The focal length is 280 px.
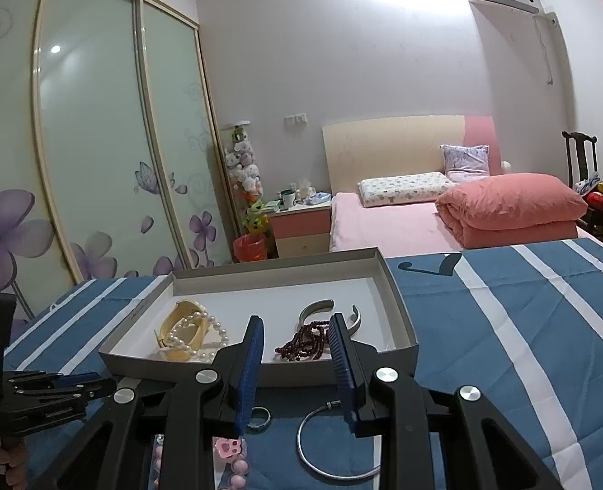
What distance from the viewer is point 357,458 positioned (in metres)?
0.141

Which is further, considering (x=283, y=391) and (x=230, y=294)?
(x=230, y=294)

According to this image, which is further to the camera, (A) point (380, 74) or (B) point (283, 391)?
(A) point (380, 74)

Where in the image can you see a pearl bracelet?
(193, 335)

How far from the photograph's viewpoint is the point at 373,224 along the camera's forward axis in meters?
1.446

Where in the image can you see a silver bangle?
[332, 445]

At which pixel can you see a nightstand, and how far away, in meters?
(299, 226), 2.004 meters

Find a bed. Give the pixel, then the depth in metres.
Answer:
(395, 224), 1.387 metres

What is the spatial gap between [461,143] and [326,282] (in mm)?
2083

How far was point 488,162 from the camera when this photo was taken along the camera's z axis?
1809 millimetres

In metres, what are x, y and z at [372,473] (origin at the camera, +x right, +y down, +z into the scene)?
(0.045, 0.143, 0.127)

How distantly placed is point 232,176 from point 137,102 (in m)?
0.988

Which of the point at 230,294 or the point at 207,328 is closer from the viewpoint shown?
the point at 207,328

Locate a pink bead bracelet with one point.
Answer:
(231, 470)

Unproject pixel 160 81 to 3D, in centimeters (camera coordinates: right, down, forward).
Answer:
(-90.4, -106.4, 140.7)

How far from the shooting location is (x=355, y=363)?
0.271ft

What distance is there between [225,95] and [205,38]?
637 mm

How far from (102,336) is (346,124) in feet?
6.758

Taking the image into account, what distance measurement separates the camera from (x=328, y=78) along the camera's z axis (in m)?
1.901

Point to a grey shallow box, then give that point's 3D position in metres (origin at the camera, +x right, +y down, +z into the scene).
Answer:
[400, 317], at (0.096, 0.069, 0.251)

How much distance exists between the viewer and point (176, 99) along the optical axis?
160.7 cm

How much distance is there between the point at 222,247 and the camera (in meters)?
2.156

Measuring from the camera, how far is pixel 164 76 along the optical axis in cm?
144.6
